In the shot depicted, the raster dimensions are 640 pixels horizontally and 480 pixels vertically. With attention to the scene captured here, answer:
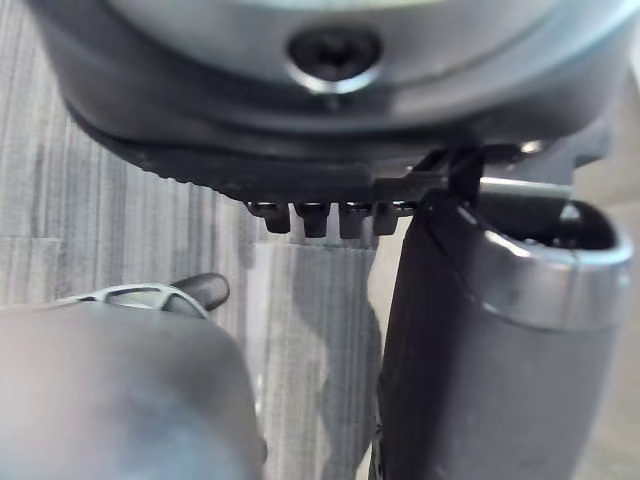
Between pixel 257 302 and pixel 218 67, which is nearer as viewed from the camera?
pixel 218 67

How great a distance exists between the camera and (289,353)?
0.598 meters

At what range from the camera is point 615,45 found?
3.7 cm

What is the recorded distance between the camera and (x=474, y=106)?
0.043 meters

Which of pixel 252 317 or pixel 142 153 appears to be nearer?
pixel 142 153

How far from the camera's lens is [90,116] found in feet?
0.166

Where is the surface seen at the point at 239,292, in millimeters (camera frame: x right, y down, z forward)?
(-182, 70, 575)

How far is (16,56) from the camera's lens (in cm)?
49.2

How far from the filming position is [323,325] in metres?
0.612

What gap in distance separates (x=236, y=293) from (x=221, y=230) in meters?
0.124

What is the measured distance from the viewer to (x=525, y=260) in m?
0.042

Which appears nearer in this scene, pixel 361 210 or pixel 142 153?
pixel 142 153

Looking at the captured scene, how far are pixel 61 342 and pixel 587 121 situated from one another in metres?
0.186

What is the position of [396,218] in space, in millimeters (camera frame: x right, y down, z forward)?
(23, -14, 109)

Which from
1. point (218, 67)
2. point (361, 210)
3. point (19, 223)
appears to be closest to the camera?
point (218, 67)

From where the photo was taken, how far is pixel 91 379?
5.19 inches

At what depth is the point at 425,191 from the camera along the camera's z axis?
0.071 meters

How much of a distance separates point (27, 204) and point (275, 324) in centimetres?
47.8

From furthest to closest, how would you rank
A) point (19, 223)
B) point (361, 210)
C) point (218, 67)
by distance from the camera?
point (19, 223)
point (361, 210)
point (218, 67)

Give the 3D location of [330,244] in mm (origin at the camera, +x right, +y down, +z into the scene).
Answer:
(-7, -24, 611)

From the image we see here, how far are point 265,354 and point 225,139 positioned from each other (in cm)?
58.9

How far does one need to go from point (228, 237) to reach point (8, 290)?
377 mm

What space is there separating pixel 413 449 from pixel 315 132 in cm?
6.3
